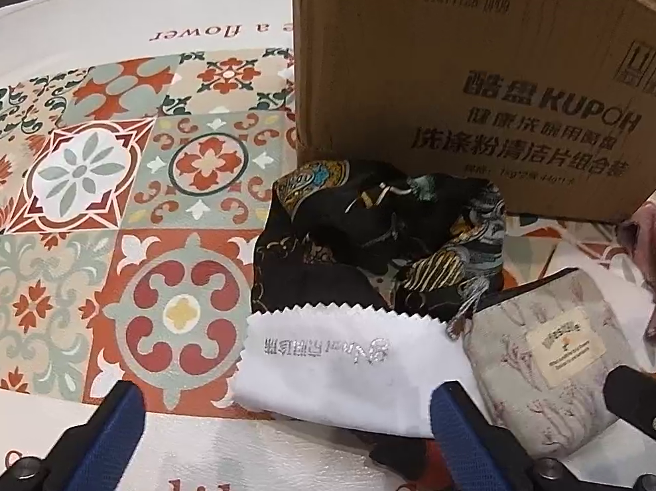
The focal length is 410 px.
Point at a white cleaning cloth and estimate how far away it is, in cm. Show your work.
Location: (341, 365)
Endpoints: (349, 428), (369, 309)
Apparent size = sqrt((369 - 349)^2 + (428 - 309)^2) = 121 px
Actual size: about 4.7 cm
Depth = focal length * actual size / apparent size = 410 * 4.7 / 121 = 15.9 cm
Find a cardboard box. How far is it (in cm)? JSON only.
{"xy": [463, 39], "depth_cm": 12.3}
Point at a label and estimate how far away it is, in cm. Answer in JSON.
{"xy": [566, 344], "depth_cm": 15.6}
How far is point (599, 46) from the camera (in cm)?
10.8
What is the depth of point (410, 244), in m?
0.175
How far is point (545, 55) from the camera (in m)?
0.120
